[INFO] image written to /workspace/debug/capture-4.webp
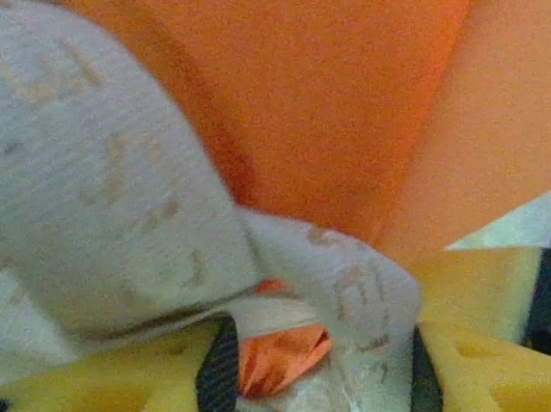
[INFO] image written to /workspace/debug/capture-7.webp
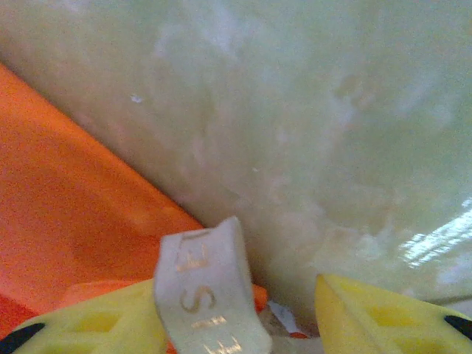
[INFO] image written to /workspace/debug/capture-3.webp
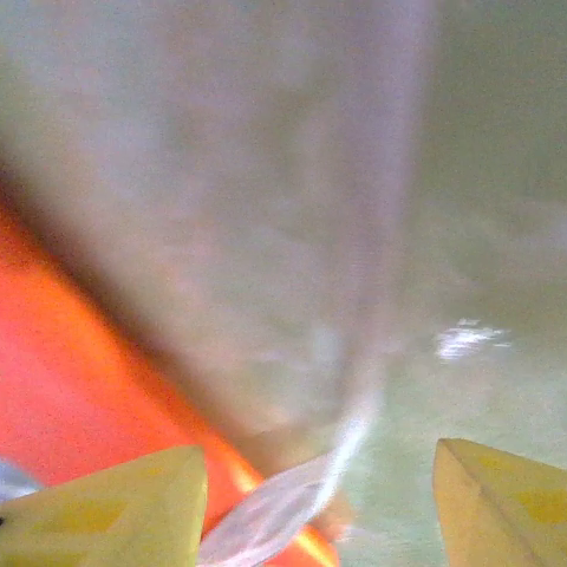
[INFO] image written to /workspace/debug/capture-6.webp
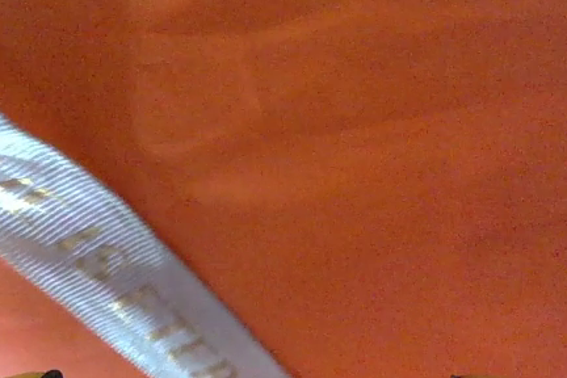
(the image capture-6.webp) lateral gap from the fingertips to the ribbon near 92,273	left by 3 cm
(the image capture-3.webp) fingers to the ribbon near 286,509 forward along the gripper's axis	5 cm
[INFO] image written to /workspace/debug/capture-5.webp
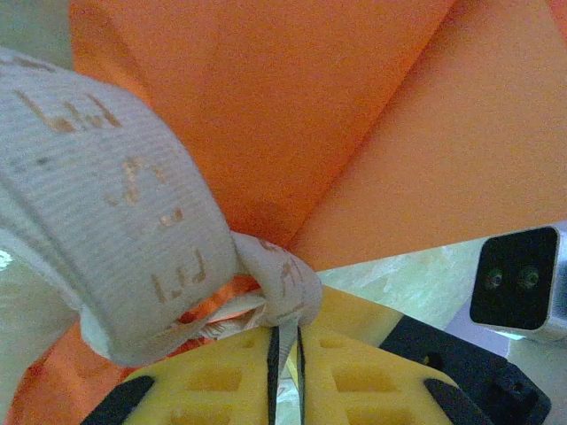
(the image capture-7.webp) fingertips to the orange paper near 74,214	7 cm
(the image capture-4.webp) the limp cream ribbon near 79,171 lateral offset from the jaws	left by 3 cm
